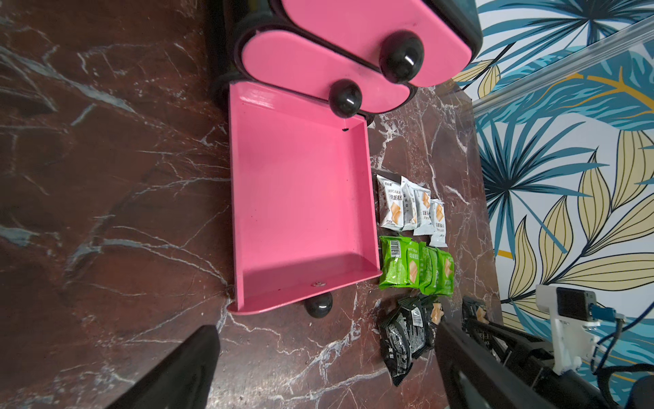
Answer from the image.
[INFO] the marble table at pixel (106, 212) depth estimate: 167mm
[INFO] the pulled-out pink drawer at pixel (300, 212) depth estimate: 258mm
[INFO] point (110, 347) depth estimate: 157mm
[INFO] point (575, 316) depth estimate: 262mm
